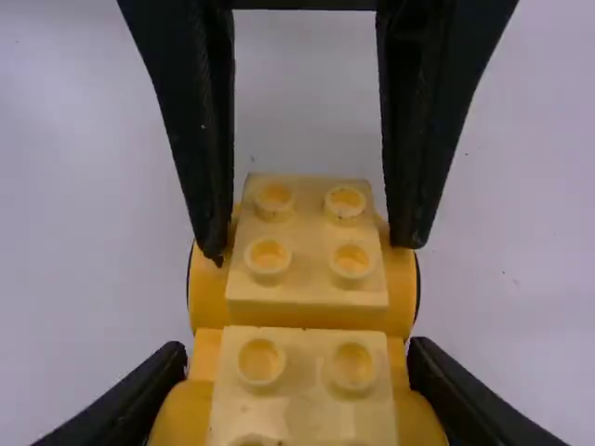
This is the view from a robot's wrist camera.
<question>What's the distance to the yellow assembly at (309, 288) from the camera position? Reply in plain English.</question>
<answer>I'd say 2.8 in.</answer>
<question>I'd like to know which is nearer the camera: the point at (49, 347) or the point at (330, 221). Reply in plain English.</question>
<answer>the point at (330, 221)</answer>
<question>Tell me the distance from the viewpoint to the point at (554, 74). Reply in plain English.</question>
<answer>Somewhere near 8.3 in.</answer>
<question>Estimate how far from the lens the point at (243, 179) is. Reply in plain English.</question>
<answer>It's 5.8 in away.</answer>
